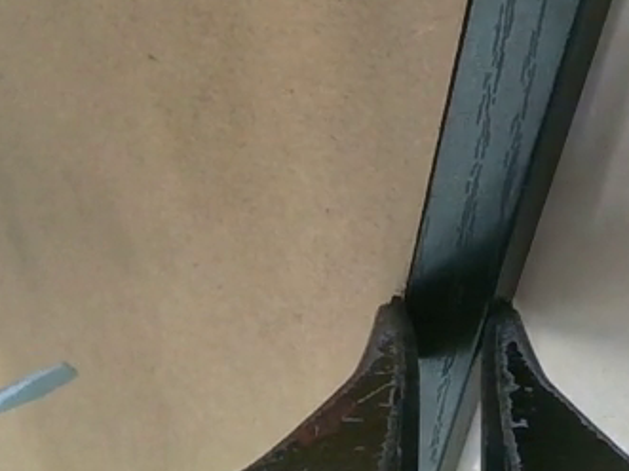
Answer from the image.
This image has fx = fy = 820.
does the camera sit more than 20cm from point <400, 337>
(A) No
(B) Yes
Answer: (A) No
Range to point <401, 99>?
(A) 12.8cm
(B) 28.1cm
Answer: (A) 12.8cm
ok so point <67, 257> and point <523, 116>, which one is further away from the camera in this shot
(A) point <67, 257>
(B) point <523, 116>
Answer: (A) point <67, 257>
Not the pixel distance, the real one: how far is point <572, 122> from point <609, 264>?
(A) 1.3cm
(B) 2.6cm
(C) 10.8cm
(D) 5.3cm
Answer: (B) 2.6cm
